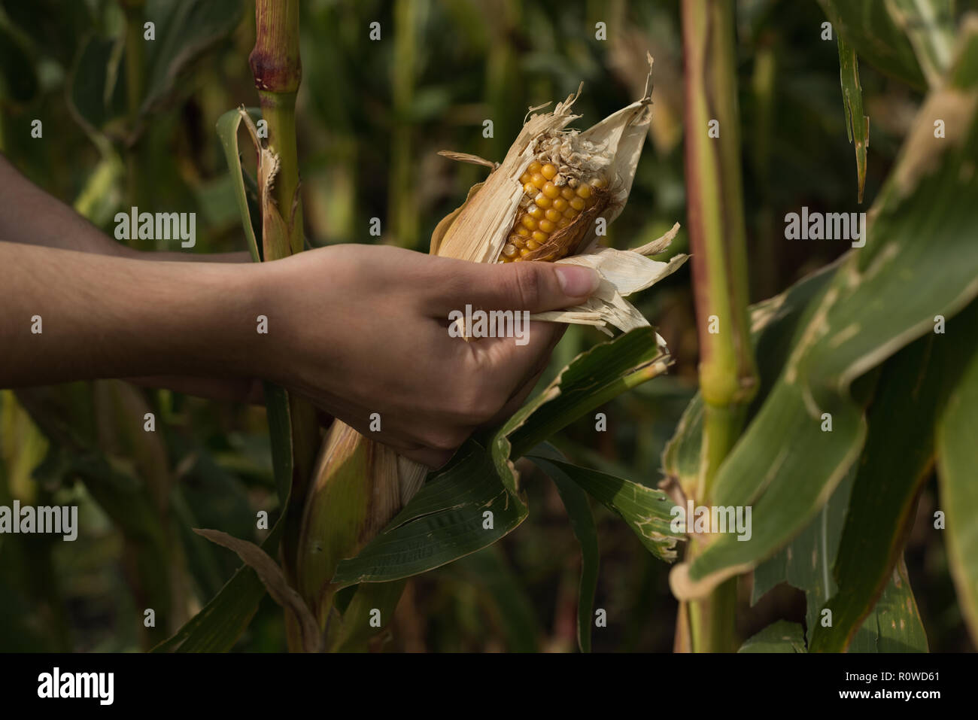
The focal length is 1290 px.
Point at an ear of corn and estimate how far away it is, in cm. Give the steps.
Position in the image: (494, 231)
Edges: (299, 579), (651, 59)
Span in the image = √((651 - 299)² + (579 - 59)²) = 628 px
Real span ≈ 30.0 cm
Distance = focal length × real span / span in the image = 1290 × 30.0 / 628 = 61.6 cm
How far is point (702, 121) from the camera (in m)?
0.514
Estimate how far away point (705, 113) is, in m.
0.513
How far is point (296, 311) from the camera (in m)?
0.557
